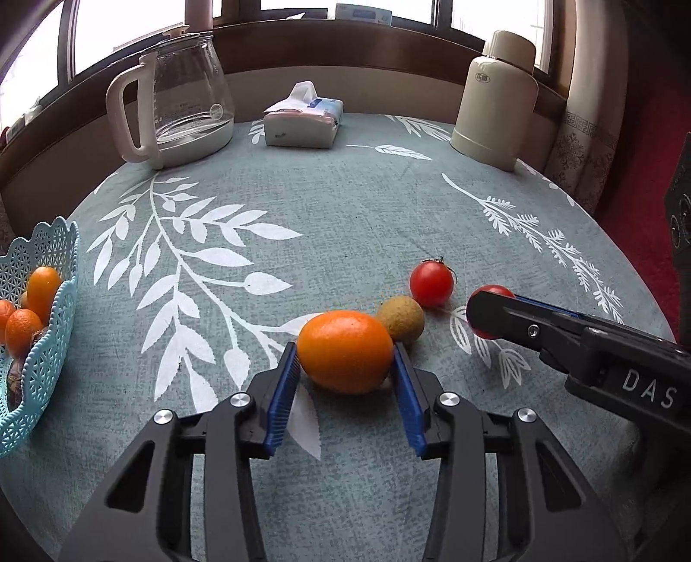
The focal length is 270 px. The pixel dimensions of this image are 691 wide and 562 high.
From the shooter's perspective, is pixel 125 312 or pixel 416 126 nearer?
pixel 125 312

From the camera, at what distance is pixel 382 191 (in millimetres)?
243

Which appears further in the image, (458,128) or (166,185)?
(458,128)

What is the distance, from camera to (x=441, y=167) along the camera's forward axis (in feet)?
0.97

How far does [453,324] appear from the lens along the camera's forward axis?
15.1cm

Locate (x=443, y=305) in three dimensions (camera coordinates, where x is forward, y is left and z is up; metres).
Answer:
(0.160, -0.064, -0.014)

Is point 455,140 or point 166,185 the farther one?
point 455,140

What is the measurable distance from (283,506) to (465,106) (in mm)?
519

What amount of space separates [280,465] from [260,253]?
135 millimetres

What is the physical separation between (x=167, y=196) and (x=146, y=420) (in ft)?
0.73

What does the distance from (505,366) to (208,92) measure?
0.45m

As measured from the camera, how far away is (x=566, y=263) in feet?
0.67

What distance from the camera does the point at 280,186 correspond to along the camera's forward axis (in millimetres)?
236

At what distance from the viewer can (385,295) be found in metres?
0.16

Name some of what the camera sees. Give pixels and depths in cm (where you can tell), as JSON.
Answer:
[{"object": "blue basket", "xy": [39, 345]}, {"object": "tablecloth", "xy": [346, 207], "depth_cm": 22.0}, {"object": "brown fruit", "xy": [400, 319], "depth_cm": 12.7}, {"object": "glass kettle", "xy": [173, 99]}]

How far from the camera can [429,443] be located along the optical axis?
6.3cm

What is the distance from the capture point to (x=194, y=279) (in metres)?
0.16

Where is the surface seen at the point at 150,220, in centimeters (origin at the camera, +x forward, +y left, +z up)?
(19.7, 18.0, 5.9)
